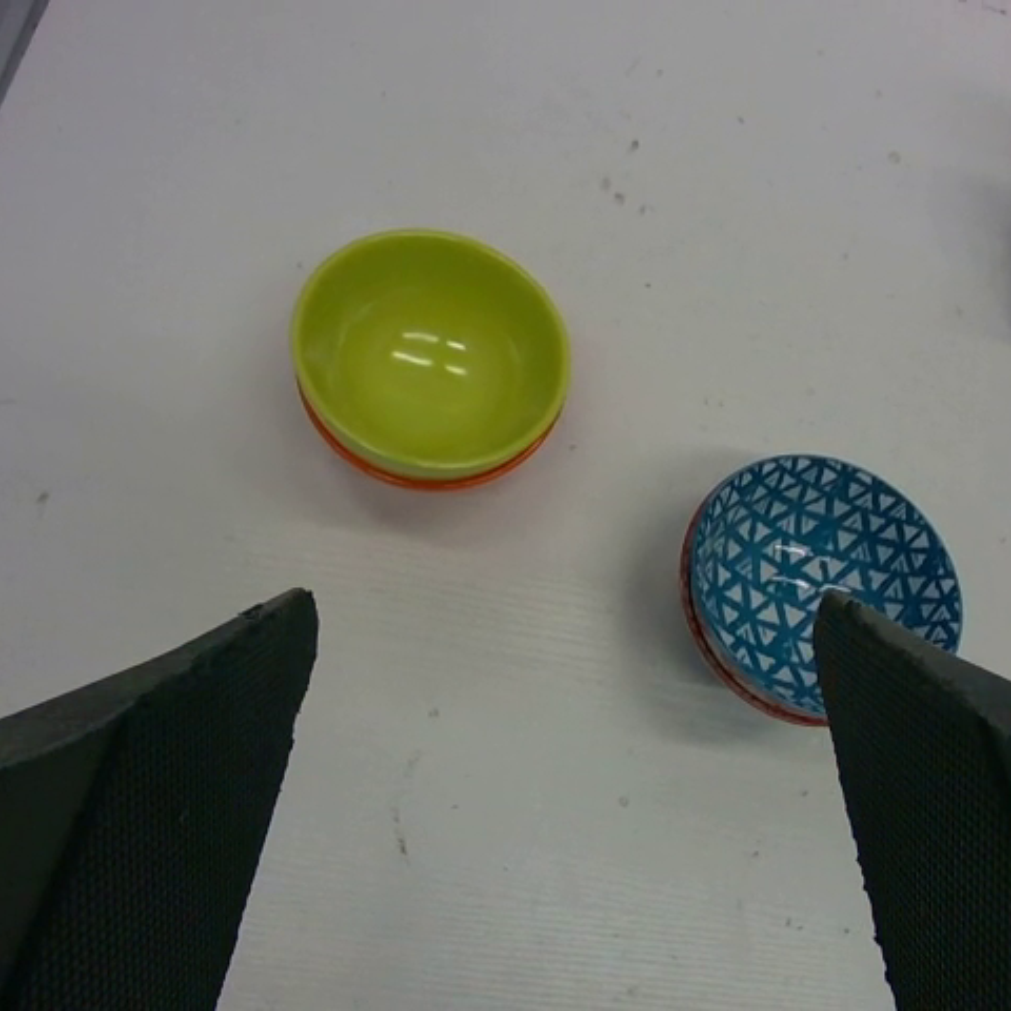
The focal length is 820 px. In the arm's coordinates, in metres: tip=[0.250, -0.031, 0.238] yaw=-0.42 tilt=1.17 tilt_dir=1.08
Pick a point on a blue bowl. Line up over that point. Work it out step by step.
Blue bowl: at (795, 527)
Where the gripper would land: (480, 730)
Offset right in the picture ~ 0.140 m
Offset up in the picture ~ 0.091 m
Picture right, in the arm's axes = (cos(yaw), sin(yaw)) = (cos(-0.42), sin(-0.42)) = (0.913, -0.408)
Picture up, in the arm's axes = (-sin(yaw), cos(yaw)) = (0.408, 0.913)
Move = offset right * picture right + offset up * picture up = 0.140 * (0.913, -0.408) + 0.091 * (0.408, 0.913) = (0.165, 0.026) m
Goal = tip + move = (0.250, -0.031) + (0.165, 0.026) = (0.415, -0.005) m
Length of the move = sqrt(0.165**2 + 0.026**2) = 0.167 m
Already lined up (within 0.02 m)? 0.167 >= 0.02, so no
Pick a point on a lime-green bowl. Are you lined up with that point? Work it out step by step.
Lime-green bowl: at (430, 346)
Where the gripper would land: (480, 730)
Offset right in the picture ~ -0.033 m
Offset up in the picture ~ 0.165 m
Picture right, in the arm's axes = (cos(yaw), sin(yaw)) = (cos(-0.42), sin(-0.42)) = (0.913, -0.408)
Picture up, in the arm's axes = (-sin(yaw), cos(yaw)) = (0.408, 0.913)
Move = offset right * picture right + offset up * picture up = -0.033 * (0.913, -0.408) + 0.165 * (0.408, 0.913) = (0.037, 0.164) m
Goal = tip + move = (0.250, -0.031) + (0.037, 0.164) = (0.287, 0.133) m
Length of the move = sqrt(0.037**2 + 0.164**2) = 0.168 m
Lined up (within 0.02 m)? 0.168 >= 0.02, so no
